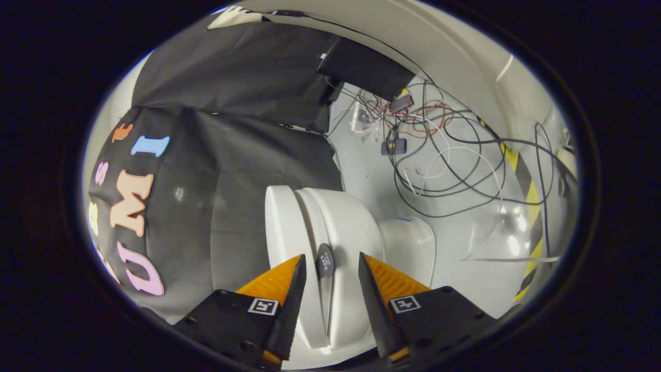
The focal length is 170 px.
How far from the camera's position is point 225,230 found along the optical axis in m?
0.601

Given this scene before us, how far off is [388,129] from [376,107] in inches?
5.92

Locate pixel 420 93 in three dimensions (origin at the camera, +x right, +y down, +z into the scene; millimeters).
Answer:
(272, -363, 397)

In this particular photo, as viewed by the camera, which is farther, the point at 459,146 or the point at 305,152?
the point at 305,152

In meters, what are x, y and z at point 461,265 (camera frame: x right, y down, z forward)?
(0.297, 0.196, 0.276)

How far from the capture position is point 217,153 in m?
0.725

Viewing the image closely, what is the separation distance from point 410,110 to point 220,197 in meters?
0.856

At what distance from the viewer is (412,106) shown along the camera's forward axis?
0.432m

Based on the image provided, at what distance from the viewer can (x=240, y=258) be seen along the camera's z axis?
1.904ft

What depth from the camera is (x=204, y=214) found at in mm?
576

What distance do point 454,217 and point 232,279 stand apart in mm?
806

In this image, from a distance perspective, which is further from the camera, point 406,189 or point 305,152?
point 305,152

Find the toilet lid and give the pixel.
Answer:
(289,243)

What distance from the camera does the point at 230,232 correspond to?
23.97 inches

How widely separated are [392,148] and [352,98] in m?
0.493

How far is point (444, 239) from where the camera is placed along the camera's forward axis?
33.7 cm

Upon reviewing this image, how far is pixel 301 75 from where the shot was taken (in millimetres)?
811
